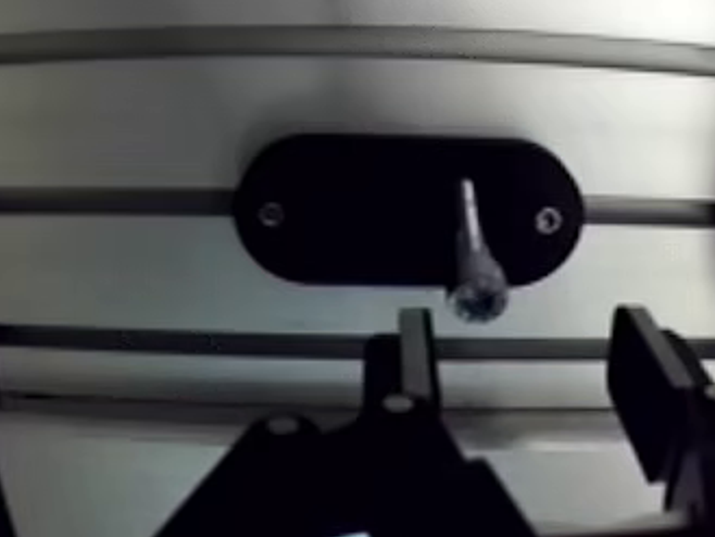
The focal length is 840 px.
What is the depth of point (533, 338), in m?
0.27
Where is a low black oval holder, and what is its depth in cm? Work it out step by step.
Position in the image: (350, 198)
Edge pixels: (233, 206), (583, 216)
Span in pixels = √((583 - 233)² + (216 - 206)²) = 350 px
Physical span ≈ 10.4 cm
Distance = focal length × physical span / span in pixels = 840 × 10.4 / 350 = 25.0 cm
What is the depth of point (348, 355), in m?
0.28
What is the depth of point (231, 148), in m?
0.25
